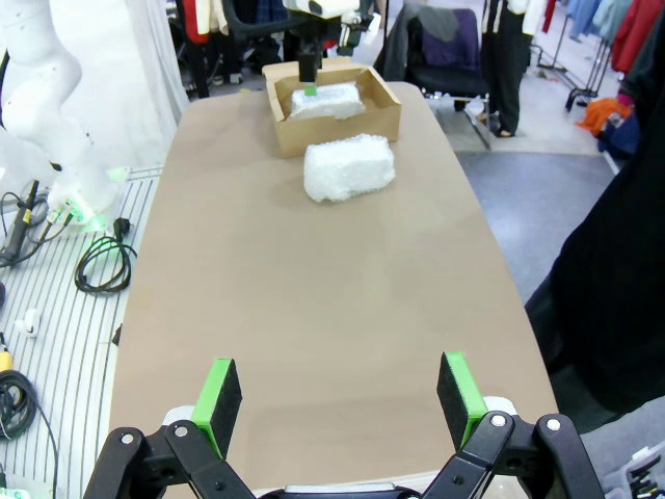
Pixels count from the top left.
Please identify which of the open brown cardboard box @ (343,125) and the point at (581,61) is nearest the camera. the open brown cardboard box @ (343,125)
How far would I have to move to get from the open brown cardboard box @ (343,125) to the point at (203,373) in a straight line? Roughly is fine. around 499 mm
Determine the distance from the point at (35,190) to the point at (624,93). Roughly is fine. around 3461 mm
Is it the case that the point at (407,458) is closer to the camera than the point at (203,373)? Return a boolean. true
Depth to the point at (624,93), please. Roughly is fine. around 2058 mm
